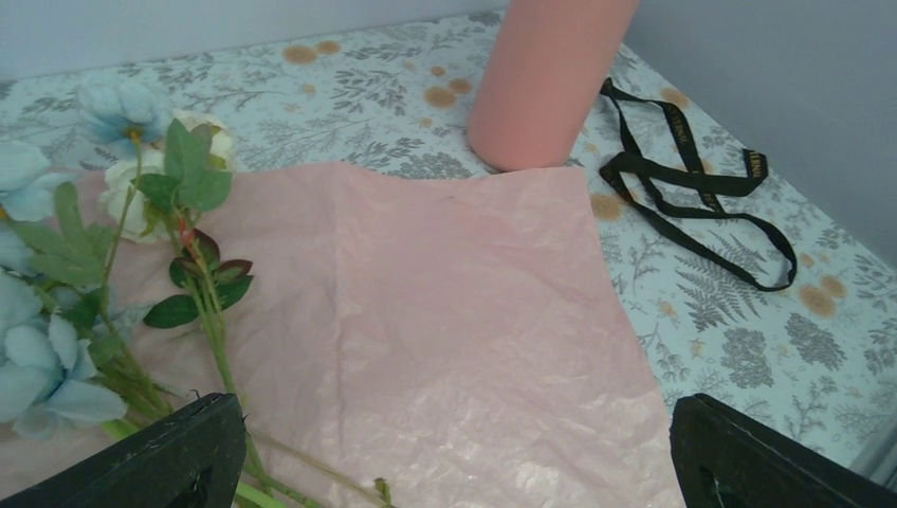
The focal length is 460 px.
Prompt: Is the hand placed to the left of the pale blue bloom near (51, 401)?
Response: No

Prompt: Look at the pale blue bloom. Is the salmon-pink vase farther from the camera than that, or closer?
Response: Farther

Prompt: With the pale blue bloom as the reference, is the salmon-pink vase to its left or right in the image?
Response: Right

